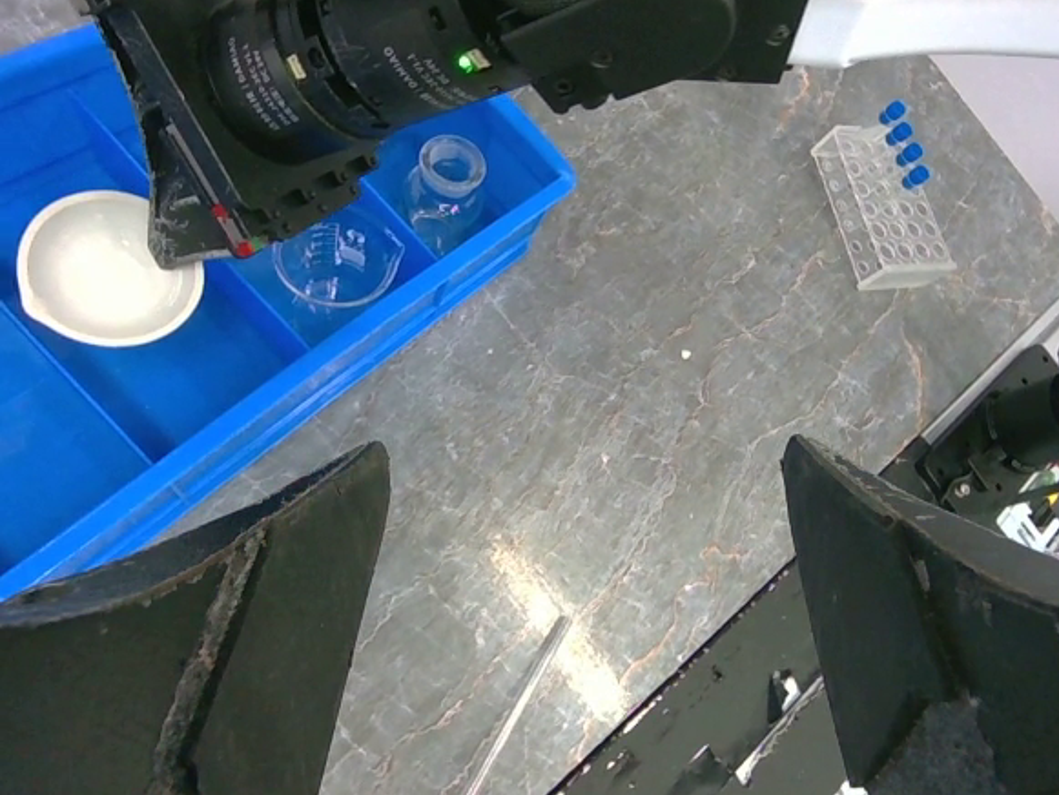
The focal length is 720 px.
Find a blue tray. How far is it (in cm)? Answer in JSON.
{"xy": [225, 374], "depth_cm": 37.6}
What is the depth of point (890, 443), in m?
0.529
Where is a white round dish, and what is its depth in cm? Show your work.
Location: (92, 281)
Endpoints: (110, 192), (110, 345)
Apparent size = 345 - 192 = 153 px
Actual size ≈ 6.4 cm
Distance = focal length * actual size / apparent size = 720 * 6.4 / 153 = 30.1 cm
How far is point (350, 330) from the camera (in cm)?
32.6
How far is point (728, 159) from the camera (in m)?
0.568
